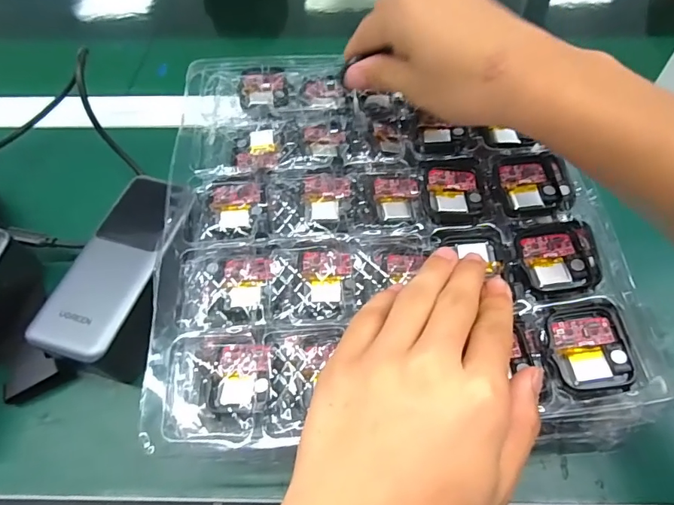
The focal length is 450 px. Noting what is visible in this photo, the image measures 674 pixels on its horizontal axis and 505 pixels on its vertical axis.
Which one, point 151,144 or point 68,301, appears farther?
point 151,144

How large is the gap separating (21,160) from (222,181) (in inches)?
8.73

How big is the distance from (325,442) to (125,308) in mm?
163

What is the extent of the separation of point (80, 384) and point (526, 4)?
837 millimetres

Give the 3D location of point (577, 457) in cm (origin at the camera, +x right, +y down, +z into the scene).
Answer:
(14.4, 12.2, 26.2)

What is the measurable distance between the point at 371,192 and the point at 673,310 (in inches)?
8.58

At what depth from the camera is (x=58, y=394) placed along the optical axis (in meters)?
0.31

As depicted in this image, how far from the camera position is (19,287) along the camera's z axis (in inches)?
12.84

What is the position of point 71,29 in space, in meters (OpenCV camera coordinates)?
(-1.191, -1.005, 2.104)

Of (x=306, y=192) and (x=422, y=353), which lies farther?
(x=306, y=192)

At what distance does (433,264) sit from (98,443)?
0.777ft

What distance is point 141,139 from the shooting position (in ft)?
1.29

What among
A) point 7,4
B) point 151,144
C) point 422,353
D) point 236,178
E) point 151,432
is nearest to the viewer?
point 422,353

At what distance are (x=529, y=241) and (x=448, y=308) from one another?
88 millimetres

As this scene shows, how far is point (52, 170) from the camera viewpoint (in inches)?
16.07

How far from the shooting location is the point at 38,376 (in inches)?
11.98

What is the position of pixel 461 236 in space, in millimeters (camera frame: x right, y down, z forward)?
(76, -10, 270)

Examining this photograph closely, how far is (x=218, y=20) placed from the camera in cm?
110.2

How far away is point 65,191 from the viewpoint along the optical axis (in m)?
0.41

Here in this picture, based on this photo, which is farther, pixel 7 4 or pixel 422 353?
pixel 7 4

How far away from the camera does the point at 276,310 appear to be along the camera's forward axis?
26.1cm

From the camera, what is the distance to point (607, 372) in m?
0.22

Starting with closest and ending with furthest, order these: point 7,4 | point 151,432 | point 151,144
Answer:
point 151,432, point 151,144, point 7,4
